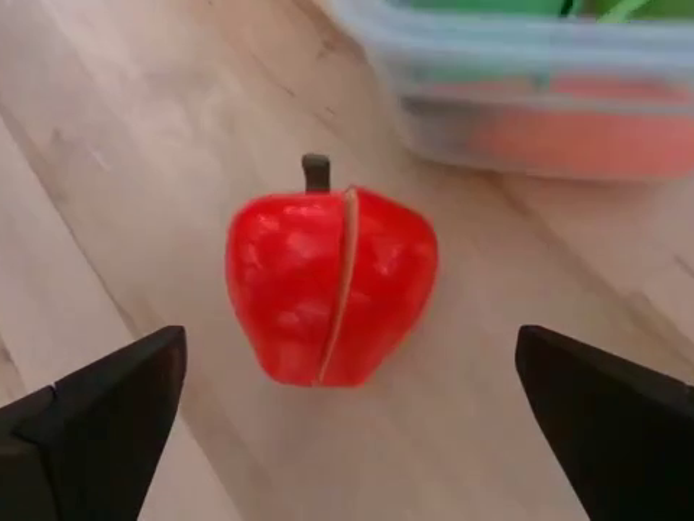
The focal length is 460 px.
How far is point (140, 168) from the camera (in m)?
0.190
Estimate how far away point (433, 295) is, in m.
0.158
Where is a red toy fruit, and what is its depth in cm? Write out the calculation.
Pixel: (330, 284)
Endpoints: (227, 287), (433, 287)
Span in pixels = 433 - 227 = 206 px
True span ≈ 5.5 cm
Depth = focal length · true span / span in pixels = 460 · 5.5 / 206 = 12.3 cm
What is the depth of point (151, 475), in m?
0.089
